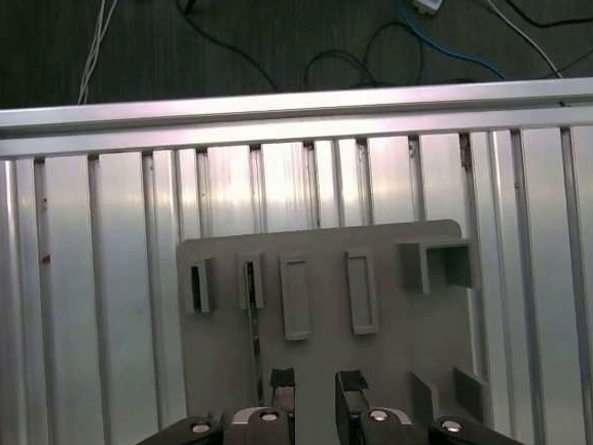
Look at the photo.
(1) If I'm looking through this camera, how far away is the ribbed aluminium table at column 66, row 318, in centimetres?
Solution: 29.1 centimetres
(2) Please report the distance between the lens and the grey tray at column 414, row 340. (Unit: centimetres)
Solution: 29.4 centimetres
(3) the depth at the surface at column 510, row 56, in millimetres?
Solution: 1206 millimetres
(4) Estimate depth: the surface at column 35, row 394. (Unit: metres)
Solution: 0.286 metres
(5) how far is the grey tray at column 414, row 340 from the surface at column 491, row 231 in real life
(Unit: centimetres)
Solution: 10.2 centimetres
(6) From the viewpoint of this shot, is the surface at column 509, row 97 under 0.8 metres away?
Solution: yes
